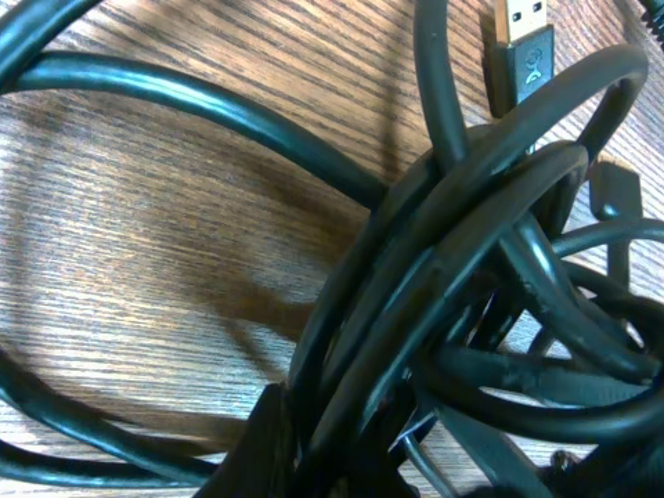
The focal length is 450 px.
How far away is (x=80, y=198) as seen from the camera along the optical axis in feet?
0.29

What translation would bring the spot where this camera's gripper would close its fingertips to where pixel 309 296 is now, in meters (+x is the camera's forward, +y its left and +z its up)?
(0.026, 0.001, 0.021)

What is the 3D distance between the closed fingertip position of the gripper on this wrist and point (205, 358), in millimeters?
32

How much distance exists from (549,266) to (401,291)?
0.03m

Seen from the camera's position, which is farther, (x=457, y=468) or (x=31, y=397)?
(x=457, y=468)

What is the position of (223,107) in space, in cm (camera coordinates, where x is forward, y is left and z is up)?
(8.6, 2.1, 2.7)

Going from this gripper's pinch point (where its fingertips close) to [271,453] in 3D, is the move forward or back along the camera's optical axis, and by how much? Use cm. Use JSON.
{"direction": "back", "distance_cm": 2.9}

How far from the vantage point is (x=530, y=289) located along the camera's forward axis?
0.278ft

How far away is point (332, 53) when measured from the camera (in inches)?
4.08

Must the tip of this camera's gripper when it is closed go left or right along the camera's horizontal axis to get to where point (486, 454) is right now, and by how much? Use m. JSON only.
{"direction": "right", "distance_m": 0.044}

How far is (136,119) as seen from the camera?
0.09 meters

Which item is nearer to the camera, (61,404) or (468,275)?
(468,275)

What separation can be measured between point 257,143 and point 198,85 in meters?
0.02

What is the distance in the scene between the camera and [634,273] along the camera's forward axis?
19.5 cm

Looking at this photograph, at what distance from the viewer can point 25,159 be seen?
0.08 metres

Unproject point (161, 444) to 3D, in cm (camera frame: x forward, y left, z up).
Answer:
(11.3, 4.4, -5.0)

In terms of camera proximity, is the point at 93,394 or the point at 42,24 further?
the point at 93,394

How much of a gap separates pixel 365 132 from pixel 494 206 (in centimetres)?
4.8

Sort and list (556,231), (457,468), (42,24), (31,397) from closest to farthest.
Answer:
1. (42,24)
2. (31,397)
3. (556,231)
4. (457,468)

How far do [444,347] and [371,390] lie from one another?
0.083 ft

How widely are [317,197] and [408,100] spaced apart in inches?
1.37

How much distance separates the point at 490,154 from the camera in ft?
0.26

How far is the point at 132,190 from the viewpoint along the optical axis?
0.09m

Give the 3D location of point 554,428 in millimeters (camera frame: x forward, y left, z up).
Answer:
(86, -42, -34)

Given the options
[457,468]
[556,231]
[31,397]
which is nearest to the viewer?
[31,397]

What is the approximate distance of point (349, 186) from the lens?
0.10 meters

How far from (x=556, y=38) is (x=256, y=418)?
0.440 feet
